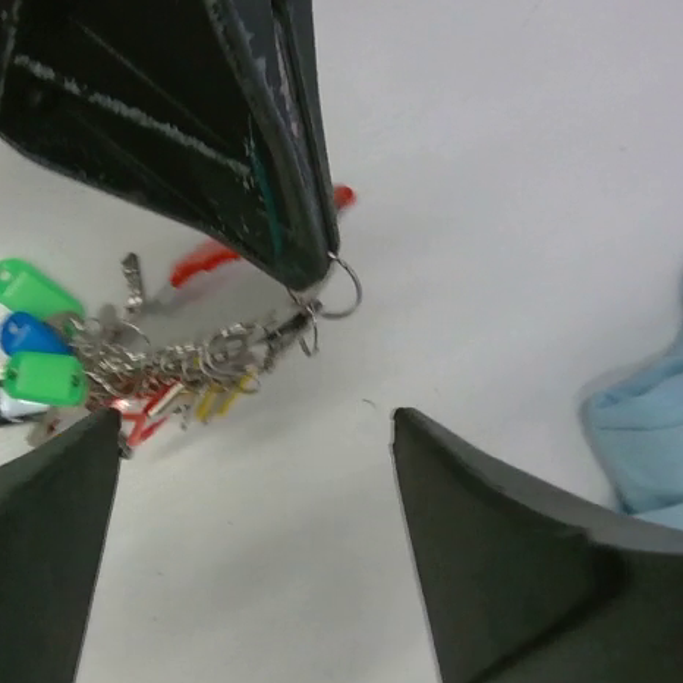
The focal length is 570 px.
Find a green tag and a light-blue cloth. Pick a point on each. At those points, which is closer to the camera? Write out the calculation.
Green tag: at (37, 377), depth ≈ 24.5 cm
Light-blue cloth: at (660, 428), depth ≈ 29.6 cm
Depths: 24.5 < 29.6
Answer: green tag
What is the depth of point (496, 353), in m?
0.327
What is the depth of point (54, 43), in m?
0.105
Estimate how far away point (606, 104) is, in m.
0.368
